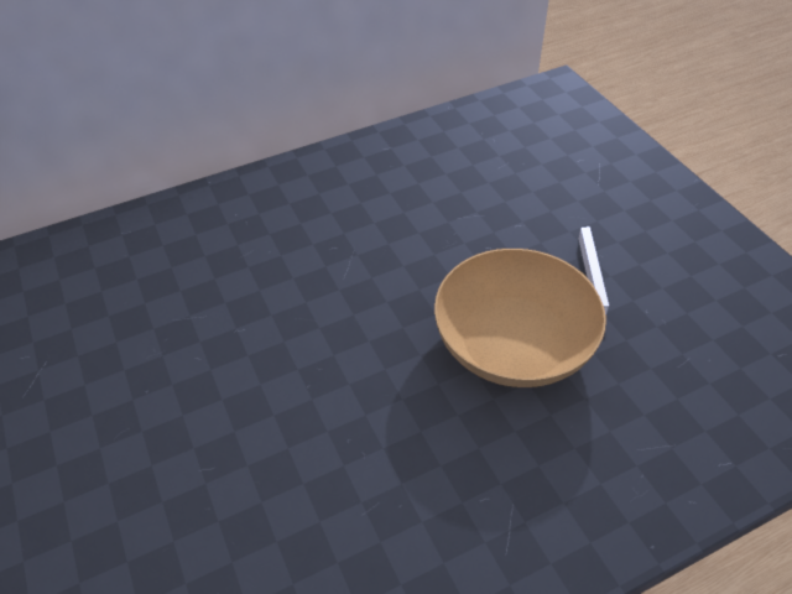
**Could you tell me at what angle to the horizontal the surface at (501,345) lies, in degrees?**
~0°.

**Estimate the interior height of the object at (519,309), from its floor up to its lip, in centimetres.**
~4.7 cm.

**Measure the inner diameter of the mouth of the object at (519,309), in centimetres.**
~17.1 cm.

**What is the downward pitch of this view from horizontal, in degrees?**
~50°.

